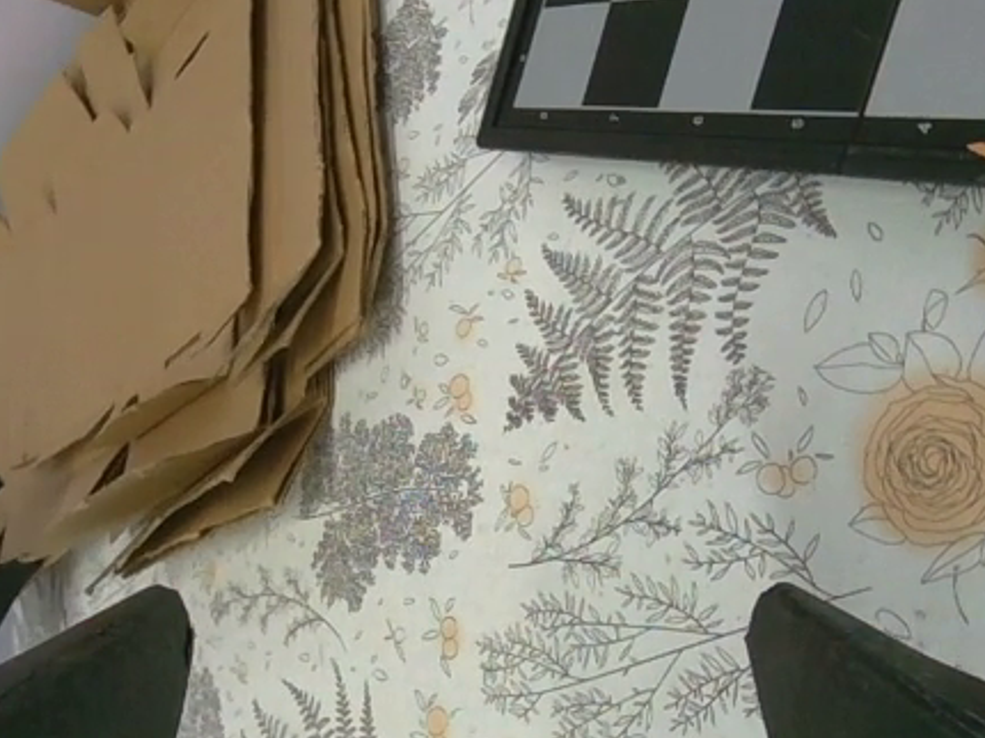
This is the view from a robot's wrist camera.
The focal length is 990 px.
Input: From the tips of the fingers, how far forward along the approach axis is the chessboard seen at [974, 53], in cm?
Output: approx. 14.8 centimeters
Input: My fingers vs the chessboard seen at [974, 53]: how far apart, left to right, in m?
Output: 0.120 meters to the right
